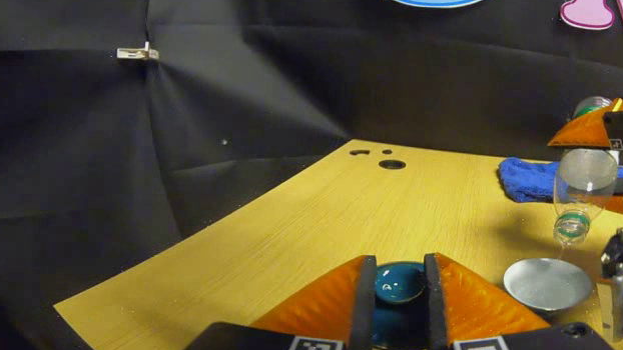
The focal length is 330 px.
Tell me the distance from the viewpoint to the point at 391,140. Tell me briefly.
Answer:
About 722 millimetres from the camera.
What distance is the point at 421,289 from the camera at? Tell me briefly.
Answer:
Somewhere near 123 millimetres.
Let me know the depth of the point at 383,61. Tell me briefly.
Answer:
About 602 millimetres from the camera.
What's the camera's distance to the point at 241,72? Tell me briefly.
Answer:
Somewhere near 715 millimetres.
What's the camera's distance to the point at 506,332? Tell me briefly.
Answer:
Maybe 75 millimetres.
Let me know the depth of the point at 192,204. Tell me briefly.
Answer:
Depth: 761 millimetres.
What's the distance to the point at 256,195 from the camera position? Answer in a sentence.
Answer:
The depth is 846 millimetres.
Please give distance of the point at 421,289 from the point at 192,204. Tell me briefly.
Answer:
About 723 millimetres, straight-line.
